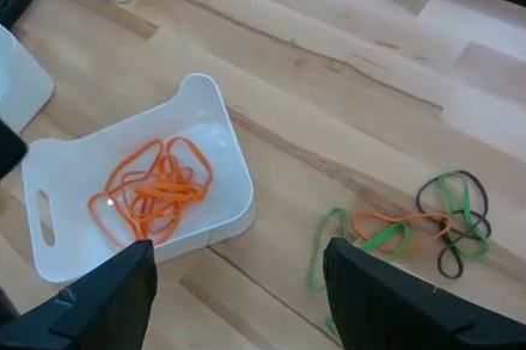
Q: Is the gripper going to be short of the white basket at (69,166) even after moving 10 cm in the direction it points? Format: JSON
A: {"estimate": true}
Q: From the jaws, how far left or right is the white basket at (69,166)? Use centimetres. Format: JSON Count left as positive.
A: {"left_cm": 16.3}
